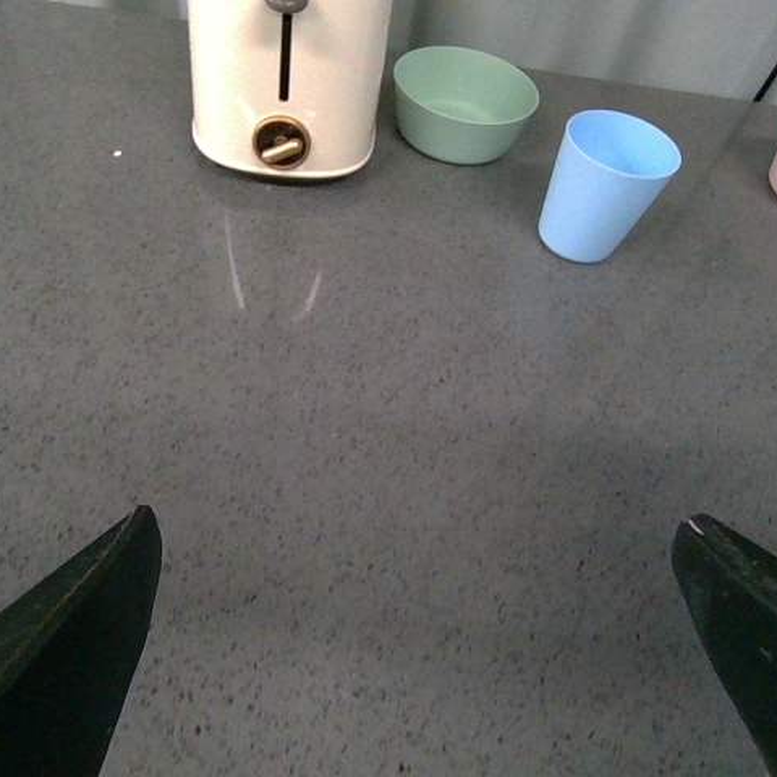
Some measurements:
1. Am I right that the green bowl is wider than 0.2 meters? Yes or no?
no
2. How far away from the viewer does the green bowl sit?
0.572 meters
